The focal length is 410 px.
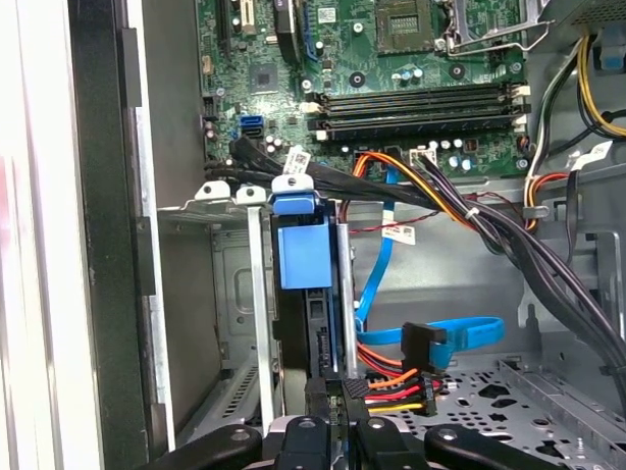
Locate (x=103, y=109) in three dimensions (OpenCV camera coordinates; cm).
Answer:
(-8.2, -4.9, 15.7)

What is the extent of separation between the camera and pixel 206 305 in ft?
0.970

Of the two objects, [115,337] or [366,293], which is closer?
[115,337]

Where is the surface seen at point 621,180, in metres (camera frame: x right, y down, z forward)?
(0.160, -0.028, 0.210)

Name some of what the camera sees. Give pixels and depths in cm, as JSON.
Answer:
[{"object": "disk", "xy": [309, 289], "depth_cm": 17.4}, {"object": "motherboard", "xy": [393, 74], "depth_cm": 30.8}]

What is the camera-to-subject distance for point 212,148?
12.18 inches

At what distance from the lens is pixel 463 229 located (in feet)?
1.057

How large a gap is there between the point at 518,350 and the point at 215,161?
27.4 centimetres

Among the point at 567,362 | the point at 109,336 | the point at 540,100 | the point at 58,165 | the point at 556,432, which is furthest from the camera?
the point at 58,165

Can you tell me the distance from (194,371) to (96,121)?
0.159 meters

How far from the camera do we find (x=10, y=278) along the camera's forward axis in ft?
1.111

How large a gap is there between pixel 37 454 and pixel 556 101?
20.14 inches

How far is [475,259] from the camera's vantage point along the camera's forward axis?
322 millimetres

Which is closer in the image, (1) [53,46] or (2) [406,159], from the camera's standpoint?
(2) [406,159]

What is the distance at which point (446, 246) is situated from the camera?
1.060ft

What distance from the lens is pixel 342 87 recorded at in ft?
1.015

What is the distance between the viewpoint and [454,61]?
1.004ft

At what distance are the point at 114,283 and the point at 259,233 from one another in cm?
6.0
